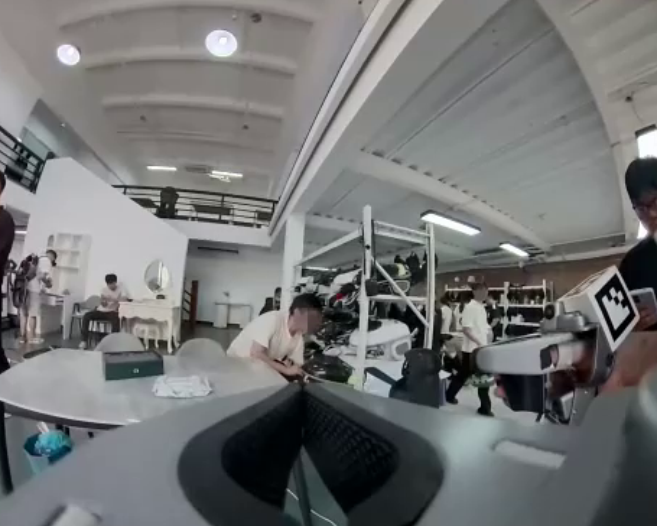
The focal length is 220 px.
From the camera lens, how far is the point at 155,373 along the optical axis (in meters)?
0.729

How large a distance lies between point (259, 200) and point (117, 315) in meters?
4.789

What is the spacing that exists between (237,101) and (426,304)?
23.750ft

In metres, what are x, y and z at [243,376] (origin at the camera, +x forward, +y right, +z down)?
(0.922, -0.404, 0.551)

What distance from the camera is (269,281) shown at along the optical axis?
21.595ft

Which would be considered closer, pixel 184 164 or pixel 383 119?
pixel 383 119

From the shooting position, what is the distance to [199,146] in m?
6.862

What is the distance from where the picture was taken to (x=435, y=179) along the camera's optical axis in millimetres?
2800

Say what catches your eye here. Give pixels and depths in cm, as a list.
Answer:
- pack (181, 385): 64.7 cm

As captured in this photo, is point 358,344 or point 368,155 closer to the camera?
point 358,344

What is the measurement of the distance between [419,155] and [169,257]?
4555 mm

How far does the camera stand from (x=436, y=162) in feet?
8.113

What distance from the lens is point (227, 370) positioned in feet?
3.151

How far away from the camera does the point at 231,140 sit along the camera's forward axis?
269.84 inches

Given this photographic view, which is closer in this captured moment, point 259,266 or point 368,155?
point 368,155

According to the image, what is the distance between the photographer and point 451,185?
2940mm

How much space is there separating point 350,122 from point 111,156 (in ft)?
29.084

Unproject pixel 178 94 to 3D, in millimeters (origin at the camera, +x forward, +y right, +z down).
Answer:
(4681, -4226, -5115)
